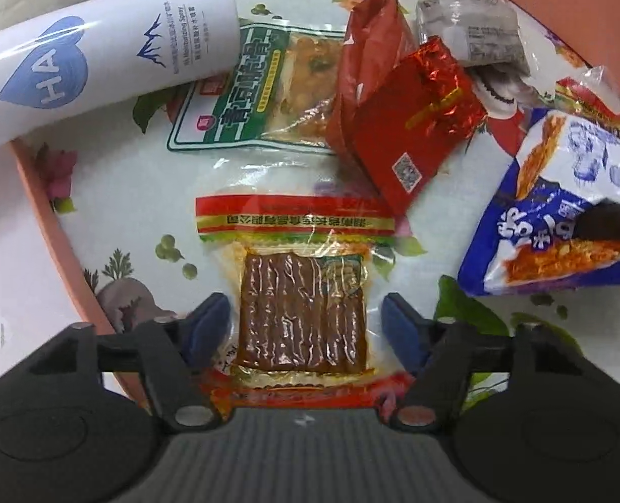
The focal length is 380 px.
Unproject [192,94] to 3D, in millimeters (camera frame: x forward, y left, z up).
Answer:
(196, 68, 89)

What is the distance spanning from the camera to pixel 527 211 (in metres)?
0.15

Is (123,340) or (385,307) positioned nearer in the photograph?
(123,340)

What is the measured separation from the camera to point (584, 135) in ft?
0.50

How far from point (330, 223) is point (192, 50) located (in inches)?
4.25

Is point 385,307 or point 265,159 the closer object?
point 385,307

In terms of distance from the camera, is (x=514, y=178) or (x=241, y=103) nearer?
(x=514, y=178)

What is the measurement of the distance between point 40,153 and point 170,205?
10.4 centimetres

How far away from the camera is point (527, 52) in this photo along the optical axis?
22.3 cm

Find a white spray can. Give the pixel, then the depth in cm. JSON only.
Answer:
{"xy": [70, 71], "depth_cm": 13.0}

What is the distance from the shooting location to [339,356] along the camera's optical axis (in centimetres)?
15.6

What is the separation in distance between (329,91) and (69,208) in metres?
0.16

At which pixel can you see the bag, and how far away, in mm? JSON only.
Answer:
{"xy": [560, 212], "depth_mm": 142}

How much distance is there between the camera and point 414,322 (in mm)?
112

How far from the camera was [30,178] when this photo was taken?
0.497ft

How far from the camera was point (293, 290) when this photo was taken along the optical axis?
162 mm

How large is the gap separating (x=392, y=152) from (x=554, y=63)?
0.648 ft

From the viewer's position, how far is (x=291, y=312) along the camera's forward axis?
158mm

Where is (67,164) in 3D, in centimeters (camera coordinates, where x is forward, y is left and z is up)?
(18.1, 14.0, 4.7)
